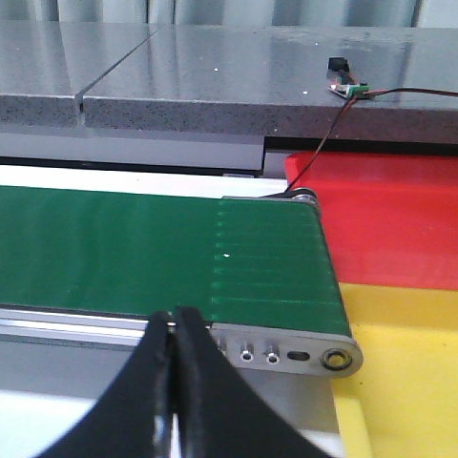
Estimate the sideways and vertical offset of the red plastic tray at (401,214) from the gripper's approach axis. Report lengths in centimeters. The alignment correction needed for the red plastic tray at (401,214) in the gripper's frame is 23.4 centimetres right and 9.8 centimetres down.
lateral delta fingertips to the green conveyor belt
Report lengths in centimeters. The side-to-side move that centers the gripper on the green conveyor belt is 4.3 centimetres right.
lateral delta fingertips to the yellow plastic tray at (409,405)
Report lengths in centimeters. The side-to-side move that centers the gripper on the yellow plastic tray at (409,405) is 14.3 centimetres right.
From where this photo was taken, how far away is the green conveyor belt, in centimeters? The distance from the camera to the green conveyor belt is 31.1 centimetres.
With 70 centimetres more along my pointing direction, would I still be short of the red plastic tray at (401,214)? No
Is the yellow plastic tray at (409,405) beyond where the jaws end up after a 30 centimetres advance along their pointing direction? No
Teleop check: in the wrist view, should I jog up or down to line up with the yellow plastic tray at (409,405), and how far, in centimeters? Viewed through the wrist-mounted camera, the yellow plastic tray at (409,405) is displaced vertically from the gripper's boresight by 14.0 centimetres down.
